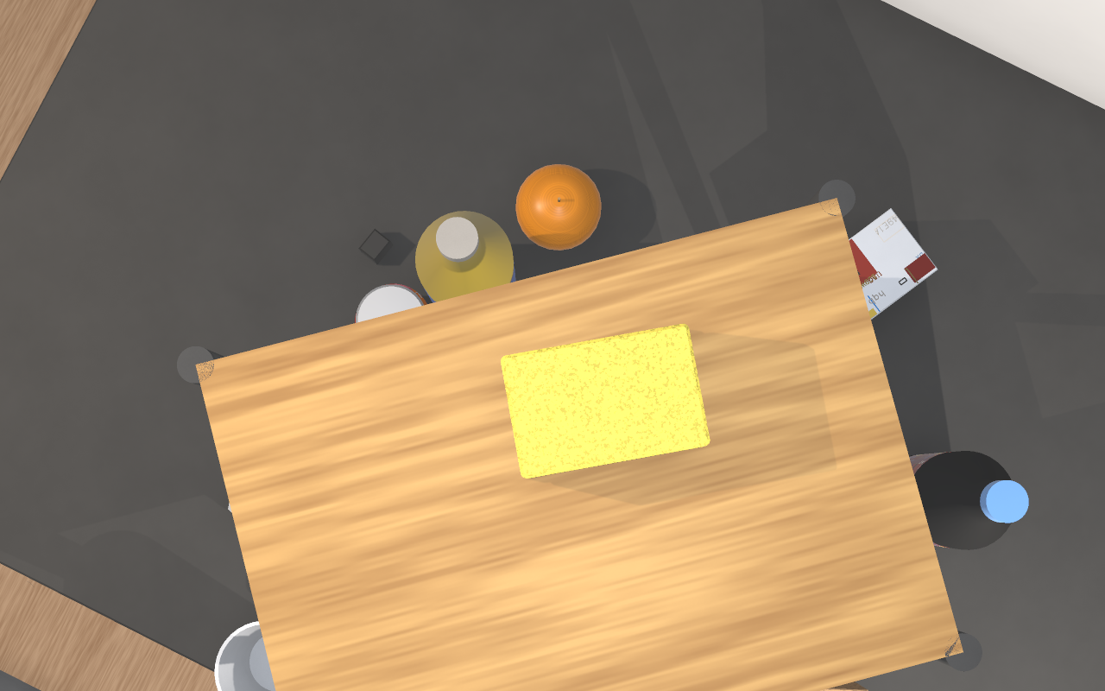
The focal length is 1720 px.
Q: camera to the sponge seen at column 604, row 401 distance pls
Roughly is fine.
A: 1.0 m.
Q: Distance of the bottle seen at column 463, row 256 from the lens? Roughly is fine.
A: 1.2 m.
Q: which of point column 191, row 174 and point column 935, row 523 does the camera see from farther away
A: Point column 191, row 174.
